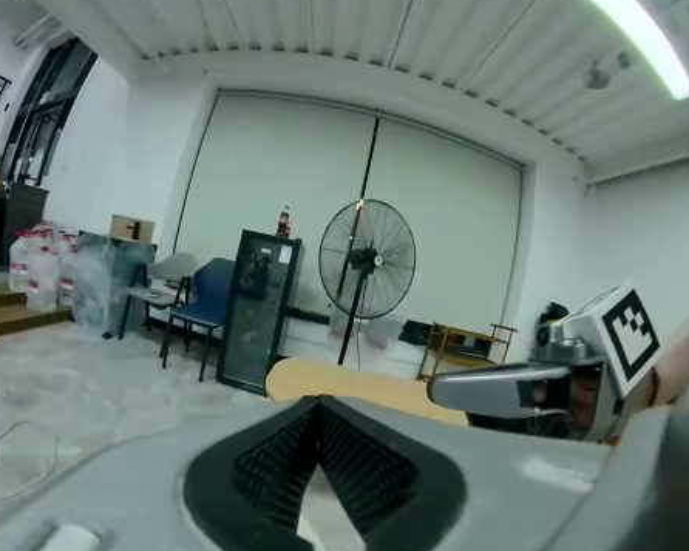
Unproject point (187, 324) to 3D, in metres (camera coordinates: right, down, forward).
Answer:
(-1.321, 0.420, 1.690)

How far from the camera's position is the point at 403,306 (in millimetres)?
2240

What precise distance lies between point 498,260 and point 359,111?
211.8cm

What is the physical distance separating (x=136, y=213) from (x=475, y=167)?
3522 millimetres

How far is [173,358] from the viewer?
1.443m

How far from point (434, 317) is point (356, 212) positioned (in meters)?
1.421

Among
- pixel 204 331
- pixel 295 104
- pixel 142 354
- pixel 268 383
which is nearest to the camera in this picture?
pixel 268 383

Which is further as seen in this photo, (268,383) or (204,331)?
(204,331)

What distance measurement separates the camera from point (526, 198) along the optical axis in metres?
2.260

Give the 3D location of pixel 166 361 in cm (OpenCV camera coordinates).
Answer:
(-129.8, 64.0, 136.0)

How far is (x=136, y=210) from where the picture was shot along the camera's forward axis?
173.0 cm

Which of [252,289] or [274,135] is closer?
[252,289]

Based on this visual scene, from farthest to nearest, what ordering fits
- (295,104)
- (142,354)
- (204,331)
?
1. (295,104)
2. (204,331)
3. (142,354)

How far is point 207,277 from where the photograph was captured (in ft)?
5.482

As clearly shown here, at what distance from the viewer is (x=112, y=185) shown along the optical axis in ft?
5.510

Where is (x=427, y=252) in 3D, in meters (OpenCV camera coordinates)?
(0.809, -0.228, 2.243)

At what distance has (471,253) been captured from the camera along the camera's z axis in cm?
228.8

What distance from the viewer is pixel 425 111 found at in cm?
201.8

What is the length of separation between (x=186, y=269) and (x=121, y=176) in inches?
53.54

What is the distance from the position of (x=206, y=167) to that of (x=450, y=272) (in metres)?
2.677

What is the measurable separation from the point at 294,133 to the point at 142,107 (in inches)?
70.57

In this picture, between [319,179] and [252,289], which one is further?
[319,179]

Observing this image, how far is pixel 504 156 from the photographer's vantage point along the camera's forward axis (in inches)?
90.71
